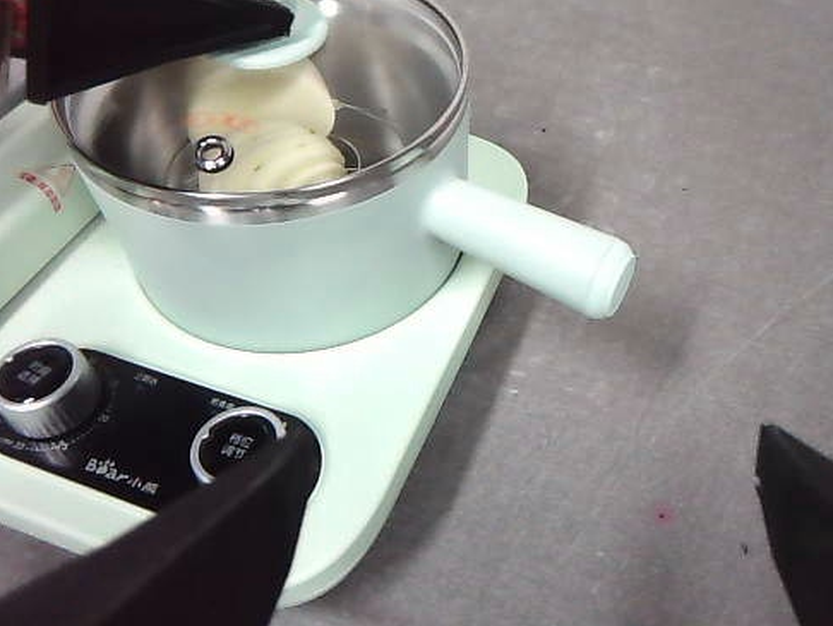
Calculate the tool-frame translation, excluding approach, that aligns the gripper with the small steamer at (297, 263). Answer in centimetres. 8.7 centimetres left, 3.0 centimetres down.
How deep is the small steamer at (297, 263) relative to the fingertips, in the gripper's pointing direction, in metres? About 0.164 metres.
